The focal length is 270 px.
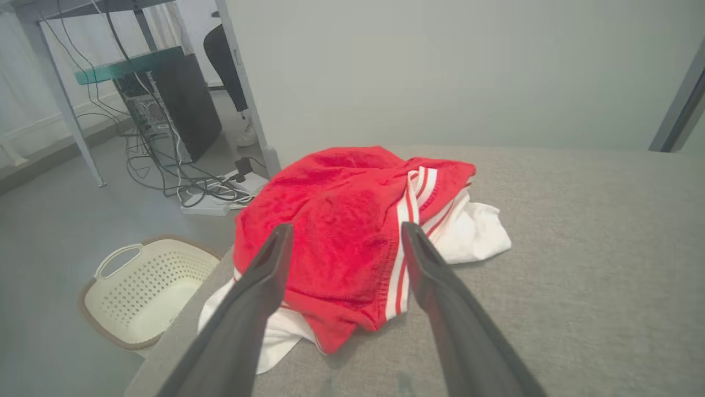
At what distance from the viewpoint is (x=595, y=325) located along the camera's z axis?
169mm

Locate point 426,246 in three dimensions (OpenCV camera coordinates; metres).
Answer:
(0.024, 0.011, 0.088)

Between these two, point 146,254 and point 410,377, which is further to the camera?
point 146,254

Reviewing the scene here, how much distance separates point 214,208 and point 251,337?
1.084 m

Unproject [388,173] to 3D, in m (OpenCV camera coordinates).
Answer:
(0.034, -0.038, 0.258)

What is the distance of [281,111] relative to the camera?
0.745 m

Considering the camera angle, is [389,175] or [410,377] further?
[389,175]

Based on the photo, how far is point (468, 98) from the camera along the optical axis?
60.5 cm

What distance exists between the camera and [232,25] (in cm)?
63.3

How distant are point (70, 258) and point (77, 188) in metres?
0.711

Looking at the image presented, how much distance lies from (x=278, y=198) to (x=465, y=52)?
0.514m

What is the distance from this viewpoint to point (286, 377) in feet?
0.586

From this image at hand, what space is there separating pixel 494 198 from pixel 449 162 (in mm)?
68

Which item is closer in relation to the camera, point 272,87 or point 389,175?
point 389,175

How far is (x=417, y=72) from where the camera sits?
600mm

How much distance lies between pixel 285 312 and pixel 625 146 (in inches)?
31.11

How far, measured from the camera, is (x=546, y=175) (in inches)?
12.15

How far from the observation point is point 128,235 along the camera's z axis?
997mm

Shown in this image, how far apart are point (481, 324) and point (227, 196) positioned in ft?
3.790

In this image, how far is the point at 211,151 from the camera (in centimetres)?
161.5

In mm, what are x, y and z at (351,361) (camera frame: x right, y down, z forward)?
(-1, 98, 178)

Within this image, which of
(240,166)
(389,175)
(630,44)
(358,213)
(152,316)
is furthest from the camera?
(240,166)

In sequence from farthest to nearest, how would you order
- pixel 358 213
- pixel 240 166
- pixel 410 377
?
1. pixel 240 166
2. pixel 358 213
3. pixel 410 377
